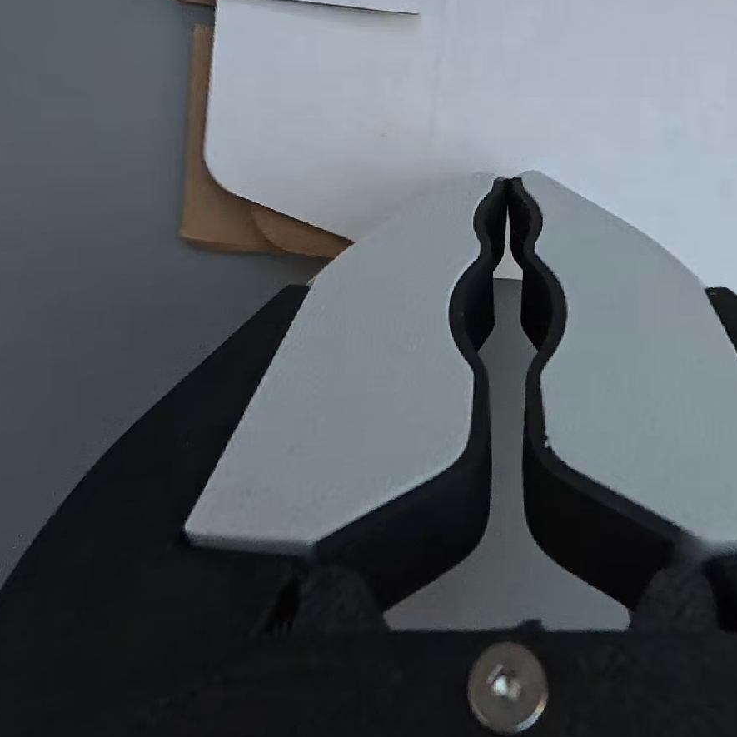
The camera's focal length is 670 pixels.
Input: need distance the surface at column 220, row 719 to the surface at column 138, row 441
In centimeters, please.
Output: Best guess: 3.4 cm.
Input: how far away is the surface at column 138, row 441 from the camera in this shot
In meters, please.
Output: I'd say 0.084 m.
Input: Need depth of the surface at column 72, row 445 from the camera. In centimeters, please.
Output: It's 16.7 cm away.
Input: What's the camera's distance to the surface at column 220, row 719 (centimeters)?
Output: 5.8 cm, roughly.
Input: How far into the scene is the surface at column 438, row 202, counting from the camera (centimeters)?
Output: That's 11.1 cm.
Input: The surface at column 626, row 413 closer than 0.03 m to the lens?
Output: No
